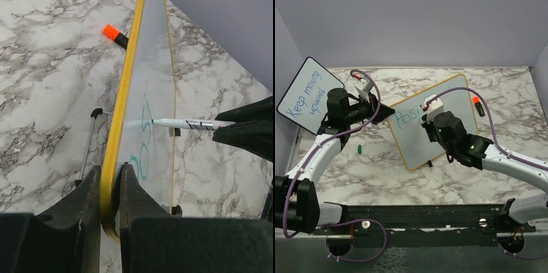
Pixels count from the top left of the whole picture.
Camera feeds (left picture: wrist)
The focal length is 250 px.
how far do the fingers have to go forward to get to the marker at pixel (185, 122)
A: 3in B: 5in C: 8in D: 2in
A
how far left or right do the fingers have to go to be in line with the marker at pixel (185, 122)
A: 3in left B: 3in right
B
